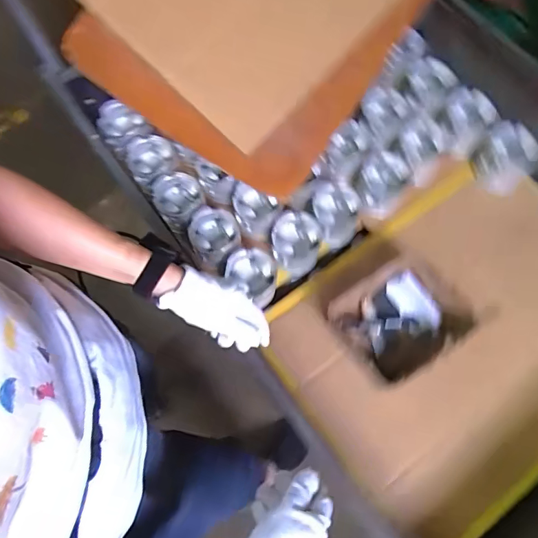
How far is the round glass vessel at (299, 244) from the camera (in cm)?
82.4
